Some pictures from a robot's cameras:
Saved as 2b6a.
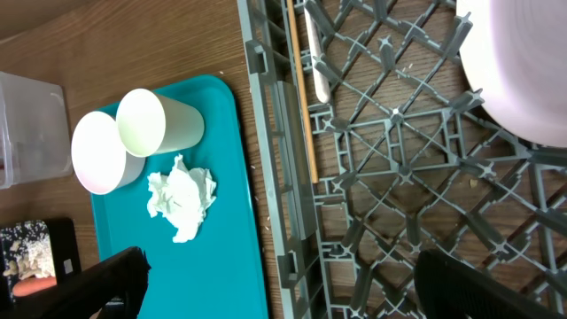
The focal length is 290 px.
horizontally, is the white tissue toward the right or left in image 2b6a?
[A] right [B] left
[B]

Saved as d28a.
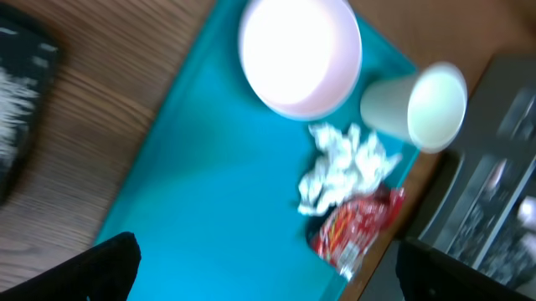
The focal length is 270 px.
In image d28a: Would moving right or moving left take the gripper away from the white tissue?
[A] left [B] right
[A]

